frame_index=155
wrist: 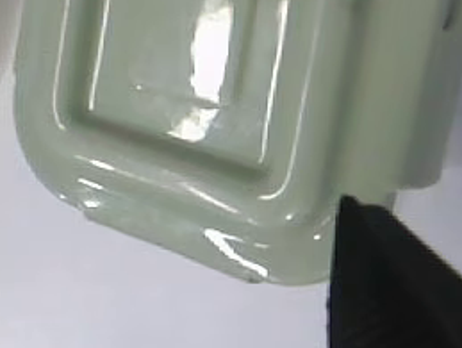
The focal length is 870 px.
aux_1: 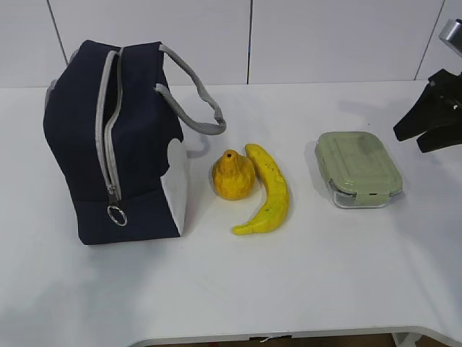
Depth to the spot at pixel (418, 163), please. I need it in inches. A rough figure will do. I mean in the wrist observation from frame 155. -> Roughly 7 inches.
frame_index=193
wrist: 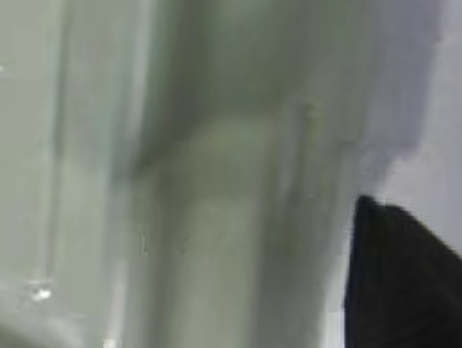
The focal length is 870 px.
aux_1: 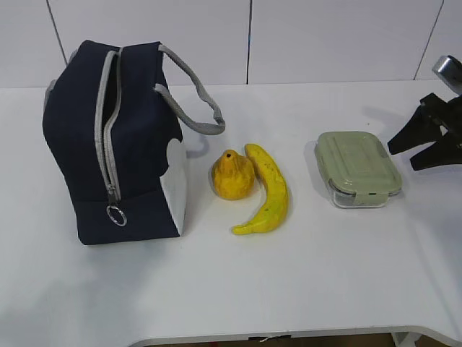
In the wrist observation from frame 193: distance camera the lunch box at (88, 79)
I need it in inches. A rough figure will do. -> The lunch box at (88, 79) sits about 5 inches away.
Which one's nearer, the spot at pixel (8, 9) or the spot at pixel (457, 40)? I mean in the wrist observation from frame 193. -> The spot at pixel (8, 9) is nearer.
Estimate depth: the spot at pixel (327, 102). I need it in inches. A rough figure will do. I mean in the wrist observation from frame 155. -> It's 7 inches away.
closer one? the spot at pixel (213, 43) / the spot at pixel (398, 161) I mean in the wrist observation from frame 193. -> The nearer one is the spot at pixel (213, 43).
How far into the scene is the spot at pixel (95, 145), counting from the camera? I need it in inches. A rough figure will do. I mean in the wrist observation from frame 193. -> Maybe 5 inches.
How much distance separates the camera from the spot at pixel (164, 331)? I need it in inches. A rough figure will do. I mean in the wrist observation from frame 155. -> It's about 11 inches away.
